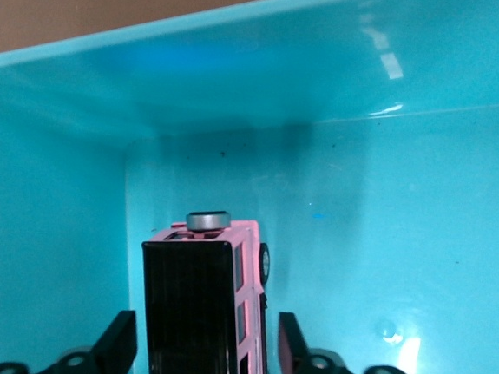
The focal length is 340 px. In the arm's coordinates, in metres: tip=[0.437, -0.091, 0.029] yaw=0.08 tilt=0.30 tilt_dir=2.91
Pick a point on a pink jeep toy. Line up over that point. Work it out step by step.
Pink jeep toy: pixel (203, 316)
Where the gripper would land: (209, 326)
Error right in the picture ≈ 0.006 m
Error up in the picture ≈ 0.015 m
Picture right, in the arm's axes = (cos(yaw), sin(yaw)) = (cos(0.08), sin(0.08)) = (0.997, 0.080)
Picture up, in the arm's axes = (-sin(yaw), cos(yaw)) = (-0.080, 0.997)
Move = error right × picture right + error up × picture up = 0.006 × (0.997, 0.080) + 0.015 × (-0.080, 0.997) = (0.005, 0.015) m
Target = tip + move = (0.437, -0.091) + (0.005, 0.015) = (0.442, -0.076) m
Distance to move = √(0.005² + 0.015²) = 0.016 m
Lined up before moving (within 0.02 m)? 0.016 < 0.02, so yes
